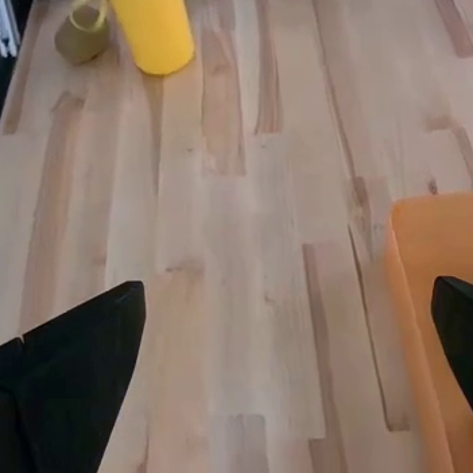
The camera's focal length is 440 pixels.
Robot, how far forward along the gripper's pointing direction is the bottle at (152, 23) from your fingertips? No need to be exact. ~0.39 m.
Does the orange tray at (461, 232) appear on the right-hand side relative to the gripper? (Y/N) Y.
The orange tray at (461, 232): still ahead of the fingertips after they advance 0.1 m in the direction they face? (Y/N) Y.
What lateral and vertical jog brings the TCP onto the line toward the bottle at (152, 23)? No need to be exact. 0.12 m to the left and 0.09 m up.
